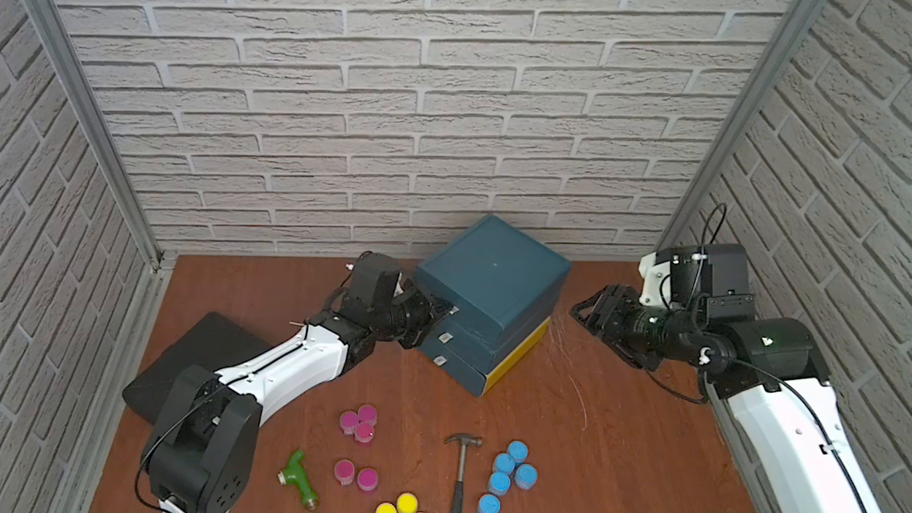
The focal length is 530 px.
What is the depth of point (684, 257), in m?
0.54
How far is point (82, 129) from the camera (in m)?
0.98
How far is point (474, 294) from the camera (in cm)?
86.8
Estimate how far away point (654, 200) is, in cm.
114.7
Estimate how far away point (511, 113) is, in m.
0.99
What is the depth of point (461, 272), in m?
0.92
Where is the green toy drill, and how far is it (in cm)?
(295, 474), 88.8 cm
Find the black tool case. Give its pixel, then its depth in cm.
(183, 351), 101.3 cm
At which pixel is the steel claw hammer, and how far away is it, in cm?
(464, 440), 93.4 cm
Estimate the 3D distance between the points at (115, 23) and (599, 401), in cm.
107.4
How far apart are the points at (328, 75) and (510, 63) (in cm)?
31.8
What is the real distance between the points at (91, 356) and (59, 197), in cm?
30.6
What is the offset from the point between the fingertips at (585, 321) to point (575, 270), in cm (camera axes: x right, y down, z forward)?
5.8, -8.5, 19.5
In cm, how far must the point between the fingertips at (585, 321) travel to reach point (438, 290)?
24.2
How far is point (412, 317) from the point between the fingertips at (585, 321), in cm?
24.3
